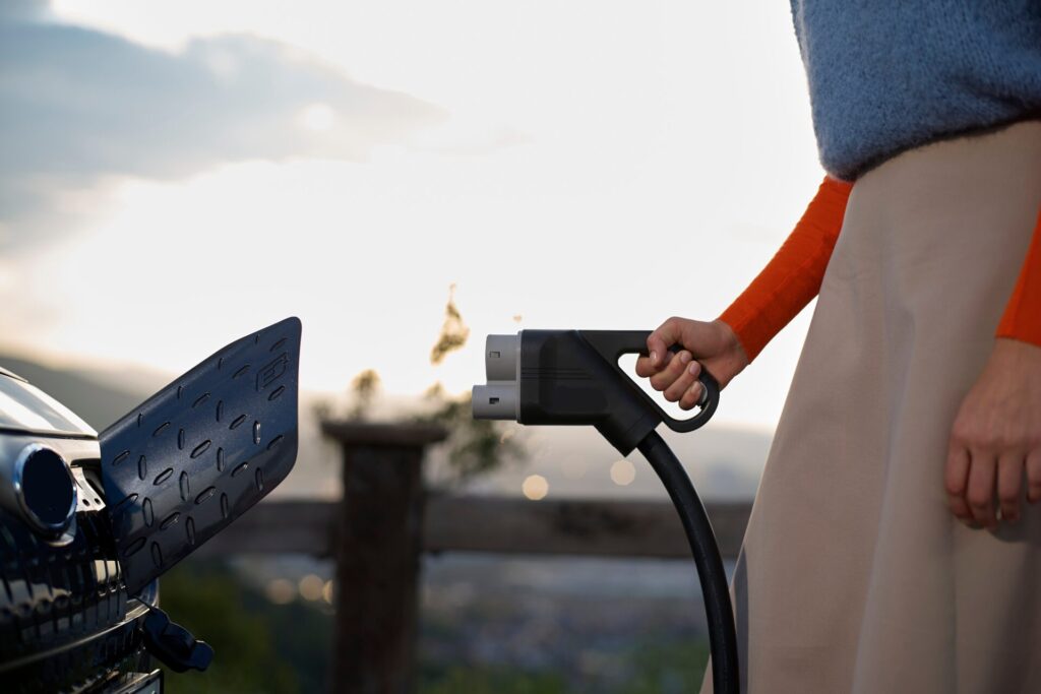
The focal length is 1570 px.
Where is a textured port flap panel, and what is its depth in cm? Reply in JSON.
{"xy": [202, 451], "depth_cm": 132.9}
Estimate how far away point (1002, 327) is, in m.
1.190
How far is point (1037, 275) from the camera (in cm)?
118.0
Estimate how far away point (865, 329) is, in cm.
130.5
